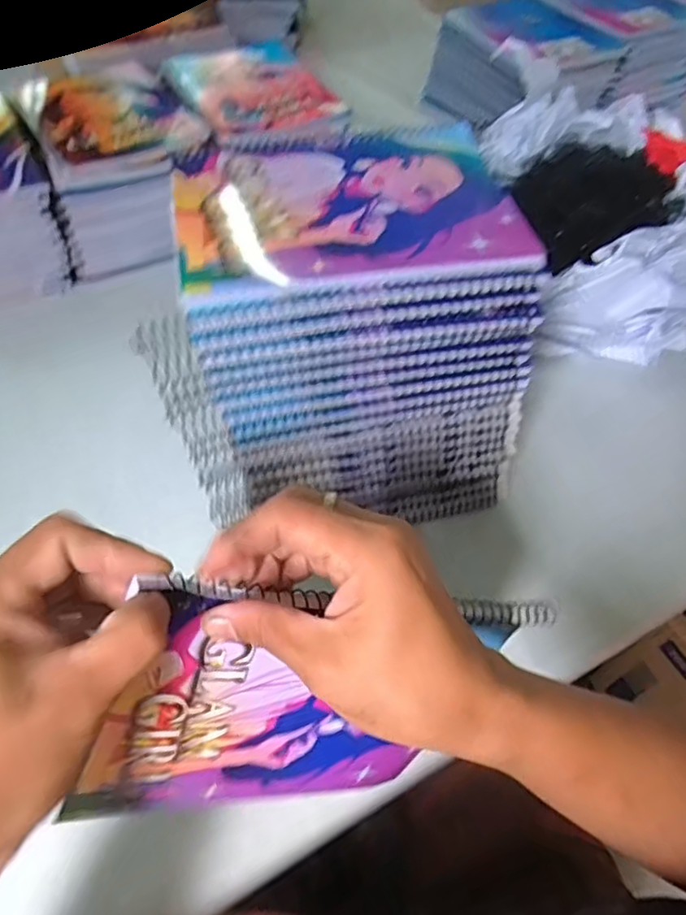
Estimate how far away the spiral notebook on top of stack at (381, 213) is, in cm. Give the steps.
Endpoints: (173, 237), (514, 201)
Physical span: about 20.4 cm
Span in the image = sqrt((514 - 173)^2 + (237 - 201)^2) = 343 px
Focal length: about 610 px
Distance from the camera = focal length * physical span / span in the image = 610 * 20.4 / 343 = 36.3 cm
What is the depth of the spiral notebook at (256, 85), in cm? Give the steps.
Endpoints: (163, 65), (348, 123)
Physical span: about 21.9 cm
Span in the image = sqrt((348 - 163)^2 + (123 - 65)^2) = 194 px
Distance from the camera = focal length * physical span / span in the image = 610 * 21.9 / 194 = 68.9 cm
